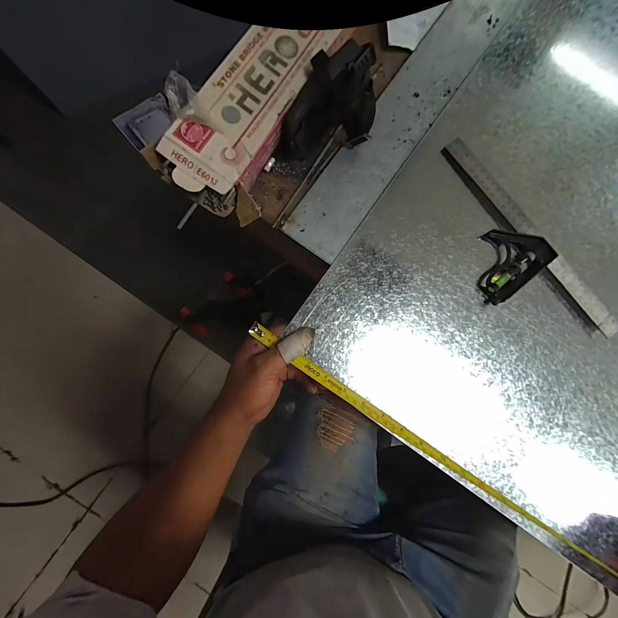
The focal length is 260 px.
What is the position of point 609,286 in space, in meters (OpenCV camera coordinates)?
(0.379, -0.028, 0.330)

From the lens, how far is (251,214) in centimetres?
29.8

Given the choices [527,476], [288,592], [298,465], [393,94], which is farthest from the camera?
[298,465]

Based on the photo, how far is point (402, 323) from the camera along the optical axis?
1.010ft

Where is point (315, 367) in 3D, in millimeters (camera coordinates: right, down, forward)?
(8, 65, 293)

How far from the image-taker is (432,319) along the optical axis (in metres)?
0.309

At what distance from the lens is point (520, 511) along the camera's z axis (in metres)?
0.279

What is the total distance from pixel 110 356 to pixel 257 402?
1543 millimetres

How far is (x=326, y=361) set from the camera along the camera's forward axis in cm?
29.4

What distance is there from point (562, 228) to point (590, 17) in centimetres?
34.5

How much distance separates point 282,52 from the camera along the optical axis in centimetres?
29.6

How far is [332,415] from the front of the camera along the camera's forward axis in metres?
0.417

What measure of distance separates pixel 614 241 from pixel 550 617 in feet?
4.592

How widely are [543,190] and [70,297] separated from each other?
1783 millimetres

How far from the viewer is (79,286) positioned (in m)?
1.322

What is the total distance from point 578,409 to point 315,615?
354 mm

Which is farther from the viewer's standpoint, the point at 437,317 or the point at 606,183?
the point at 606,183

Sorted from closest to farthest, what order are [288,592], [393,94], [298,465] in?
[288,592]
[393,94]
[298,465]

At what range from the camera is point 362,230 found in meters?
0.316

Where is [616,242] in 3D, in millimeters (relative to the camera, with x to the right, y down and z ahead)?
(394, -85, 336)

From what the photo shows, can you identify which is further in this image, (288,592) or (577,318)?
(577,318)

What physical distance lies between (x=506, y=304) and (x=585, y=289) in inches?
3.82

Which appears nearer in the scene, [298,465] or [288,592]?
[288,592]
